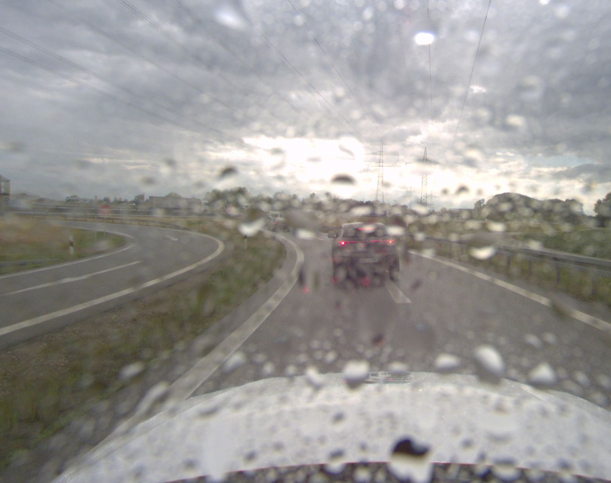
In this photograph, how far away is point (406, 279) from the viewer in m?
9.44

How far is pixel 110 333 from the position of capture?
6150 mm

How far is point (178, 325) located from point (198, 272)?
240 inches

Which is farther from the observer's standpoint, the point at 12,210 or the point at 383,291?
the point at 12,210

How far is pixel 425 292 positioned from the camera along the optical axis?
7.97 metres

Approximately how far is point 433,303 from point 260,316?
3.12 meters

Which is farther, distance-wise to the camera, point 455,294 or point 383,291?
point 383,291

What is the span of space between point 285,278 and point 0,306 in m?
5.81

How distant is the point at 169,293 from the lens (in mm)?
9256

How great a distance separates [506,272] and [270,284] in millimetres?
6432

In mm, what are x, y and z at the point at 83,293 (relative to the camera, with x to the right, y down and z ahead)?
(-4648, 1074, 9599)

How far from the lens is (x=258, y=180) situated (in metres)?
36.6

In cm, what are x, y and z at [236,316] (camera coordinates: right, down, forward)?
(-108, 123, 703)

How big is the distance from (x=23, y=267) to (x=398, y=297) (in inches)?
558

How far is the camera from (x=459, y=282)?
9.15m

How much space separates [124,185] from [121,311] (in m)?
27.7

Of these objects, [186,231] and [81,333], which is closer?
[81,333]

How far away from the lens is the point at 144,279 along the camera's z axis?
1137cm

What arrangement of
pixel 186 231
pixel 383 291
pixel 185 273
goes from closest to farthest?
pixel 383 291 → pixel 185 273 → pixel 186 231

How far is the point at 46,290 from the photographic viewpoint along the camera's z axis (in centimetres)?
1018

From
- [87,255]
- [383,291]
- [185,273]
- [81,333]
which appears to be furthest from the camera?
[87,255]

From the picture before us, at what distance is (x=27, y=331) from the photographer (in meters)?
6.34

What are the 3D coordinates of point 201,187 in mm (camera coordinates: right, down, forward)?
(-8364, -4551, 35225)
